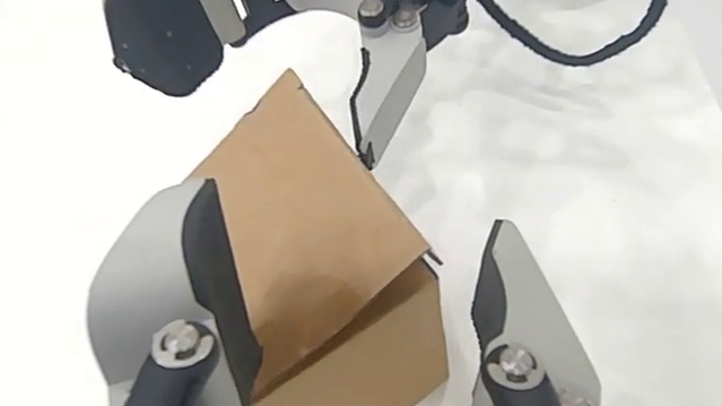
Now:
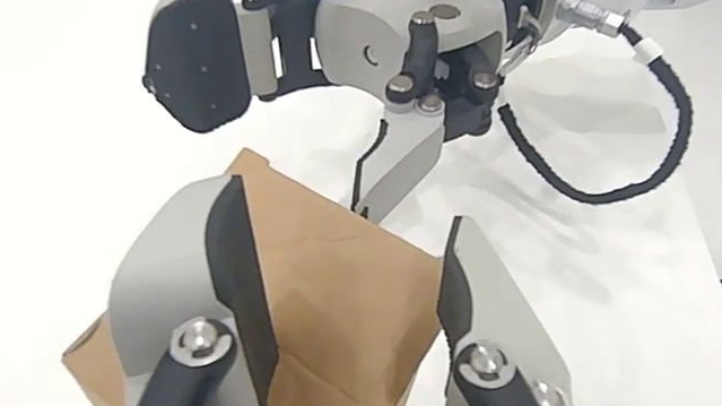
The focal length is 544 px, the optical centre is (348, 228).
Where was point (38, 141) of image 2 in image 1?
[75, 120]
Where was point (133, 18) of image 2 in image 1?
out of view
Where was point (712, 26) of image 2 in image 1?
out of view
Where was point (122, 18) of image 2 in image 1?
out of view
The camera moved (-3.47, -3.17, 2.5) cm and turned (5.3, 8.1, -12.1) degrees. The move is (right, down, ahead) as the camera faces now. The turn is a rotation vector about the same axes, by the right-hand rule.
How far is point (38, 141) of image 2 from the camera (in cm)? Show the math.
In image 1: (75, 120)
Lens distortion: too large to triangulate
Depth: about 31.0 cm
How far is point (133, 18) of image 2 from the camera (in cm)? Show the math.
In image 1: out of view, so can't triangulate
Depth: about 40.3 cm
